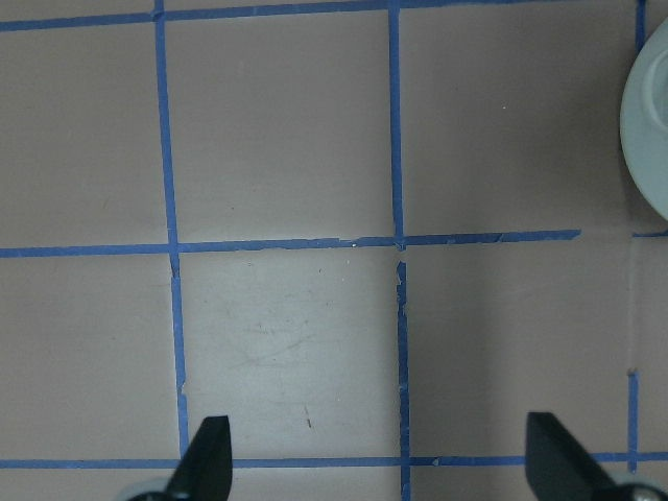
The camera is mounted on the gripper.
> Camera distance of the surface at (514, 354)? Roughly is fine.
About 20 inches.
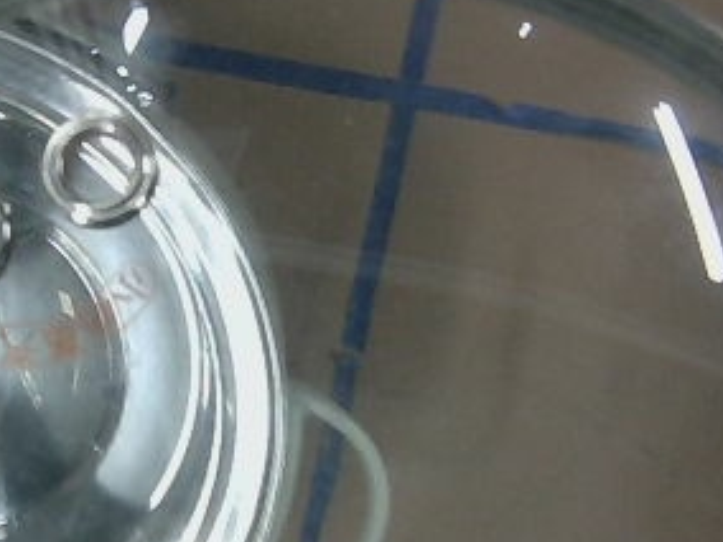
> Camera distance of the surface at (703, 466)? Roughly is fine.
About 20 inches.
